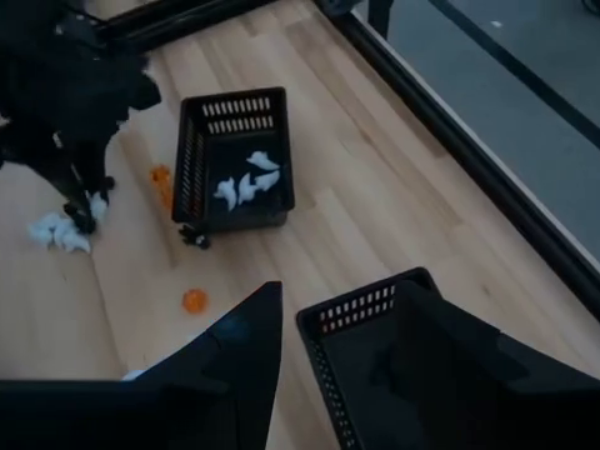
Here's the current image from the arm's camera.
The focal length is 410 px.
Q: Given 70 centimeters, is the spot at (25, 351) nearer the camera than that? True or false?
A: True.
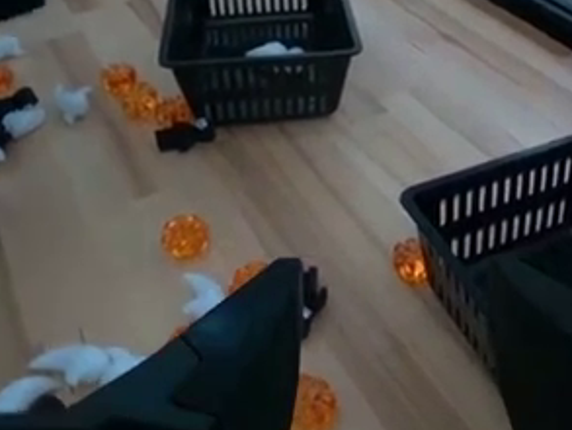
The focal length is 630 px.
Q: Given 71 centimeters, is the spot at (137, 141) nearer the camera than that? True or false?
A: True.
